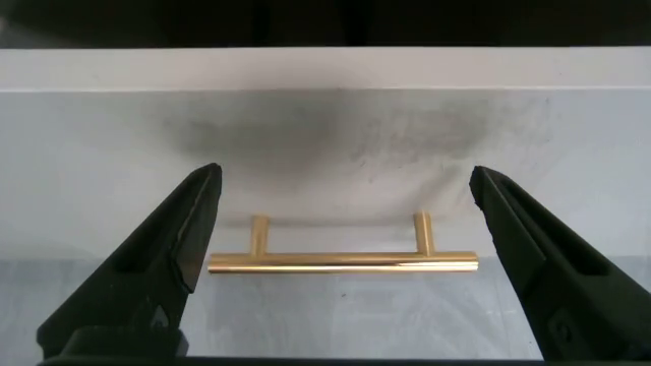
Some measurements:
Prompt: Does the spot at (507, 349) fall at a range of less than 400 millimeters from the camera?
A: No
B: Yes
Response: A

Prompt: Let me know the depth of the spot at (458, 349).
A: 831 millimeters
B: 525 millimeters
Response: B

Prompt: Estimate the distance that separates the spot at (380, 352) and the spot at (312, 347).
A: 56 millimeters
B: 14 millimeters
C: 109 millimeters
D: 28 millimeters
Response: C

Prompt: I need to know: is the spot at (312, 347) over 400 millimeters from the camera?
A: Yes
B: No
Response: A

